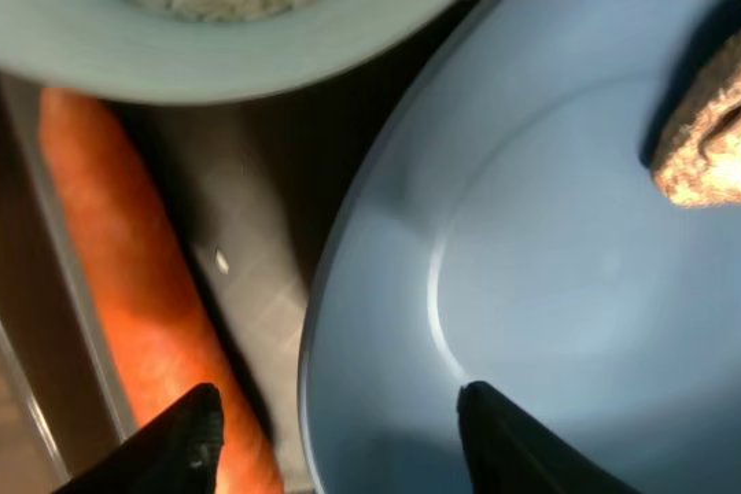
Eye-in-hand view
how far should the hand go to the side and up or down to be in front of the blue plate near (520, 275)
(Unit: inches)
right: 2.2 inches / up: 0.1 inches
